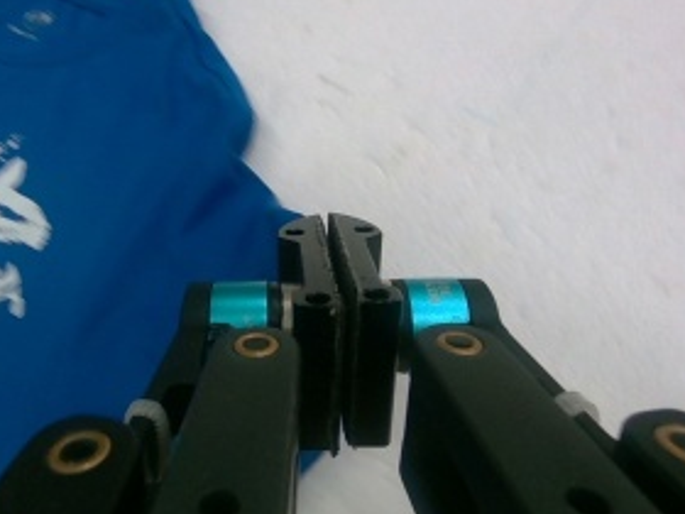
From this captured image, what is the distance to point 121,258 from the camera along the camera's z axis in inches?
6.48

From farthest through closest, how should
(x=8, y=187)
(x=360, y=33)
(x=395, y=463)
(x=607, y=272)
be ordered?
(x=360, y=33)
(x=8, y=187)
(x=607, y=272)
(x=395, y=463)

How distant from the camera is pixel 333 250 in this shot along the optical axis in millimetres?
119

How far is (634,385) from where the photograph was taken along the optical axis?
149mm

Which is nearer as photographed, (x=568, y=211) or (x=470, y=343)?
(x=470, y=343)

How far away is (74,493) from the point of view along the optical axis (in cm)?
4.8

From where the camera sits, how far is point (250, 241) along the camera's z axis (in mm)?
165

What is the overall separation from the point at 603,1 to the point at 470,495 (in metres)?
0.207

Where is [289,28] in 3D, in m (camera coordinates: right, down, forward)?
(-0.022, -0.092, 0.214)

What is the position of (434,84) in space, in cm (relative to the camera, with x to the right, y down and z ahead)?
(3.2, -6.2, 19.7)

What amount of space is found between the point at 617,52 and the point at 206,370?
0.193 m

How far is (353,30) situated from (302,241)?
0.431 feet

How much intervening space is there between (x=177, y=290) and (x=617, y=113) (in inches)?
6.04

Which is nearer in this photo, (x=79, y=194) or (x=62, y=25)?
(x=79, y=194)

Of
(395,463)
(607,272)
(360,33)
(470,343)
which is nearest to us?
(470,343)

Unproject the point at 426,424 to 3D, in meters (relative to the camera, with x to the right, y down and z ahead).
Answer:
(0.011, 0.022, 0.072)

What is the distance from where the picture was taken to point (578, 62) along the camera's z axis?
7.78 inches

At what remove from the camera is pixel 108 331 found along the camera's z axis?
0.501ft

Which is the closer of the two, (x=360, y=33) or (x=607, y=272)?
(x=607, y=272)

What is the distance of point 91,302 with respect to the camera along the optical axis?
0.522ft

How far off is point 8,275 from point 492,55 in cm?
18.8

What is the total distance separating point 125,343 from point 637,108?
179mm

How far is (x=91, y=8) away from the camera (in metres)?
0.223
